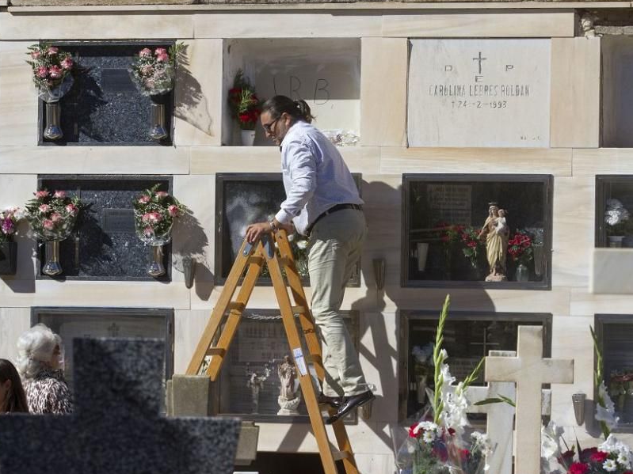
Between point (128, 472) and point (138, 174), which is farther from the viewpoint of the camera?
point (138, 174)

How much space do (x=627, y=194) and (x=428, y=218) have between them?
124cm

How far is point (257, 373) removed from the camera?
49.9 ft

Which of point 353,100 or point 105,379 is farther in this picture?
point 353,100

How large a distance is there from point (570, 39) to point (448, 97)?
85 centimetres

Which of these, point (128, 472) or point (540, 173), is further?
point (540, 173)

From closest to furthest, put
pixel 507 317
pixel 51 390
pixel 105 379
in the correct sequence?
pixel 105 379 < pixel 51 390 < pixel 507 317

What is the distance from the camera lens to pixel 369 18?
15.0m

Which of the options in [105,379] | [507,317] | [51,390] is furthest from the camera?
[507,317]

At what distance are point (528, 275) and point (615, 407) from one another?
975mm

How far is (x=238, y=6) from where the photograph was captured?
15118 mm

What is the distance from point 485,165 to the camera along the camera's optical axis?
48.2ft

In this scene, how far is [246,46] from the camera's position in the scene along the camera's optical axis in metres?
15.5

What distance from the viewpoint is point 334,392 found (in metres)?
14.2

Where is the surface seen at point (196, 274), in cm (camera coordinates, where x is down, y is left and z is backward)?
(24, 76, -1504)

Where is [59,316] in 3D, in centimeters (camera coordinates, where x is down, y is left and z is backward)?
(51, 167, -1535)

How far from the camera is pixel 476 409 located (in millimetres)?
12572

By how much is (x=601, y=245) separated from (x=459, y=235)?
0.89 m

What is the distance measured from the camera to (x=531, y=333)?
1156 cm

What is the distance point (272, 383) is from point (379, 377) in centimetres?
81

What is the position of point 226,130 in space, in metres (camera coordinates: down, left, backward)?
(-0.69, 0.58, -15.30)

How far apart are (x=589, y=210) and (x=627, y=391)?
1143 mm

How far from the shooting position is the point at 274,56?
15680 millimetres
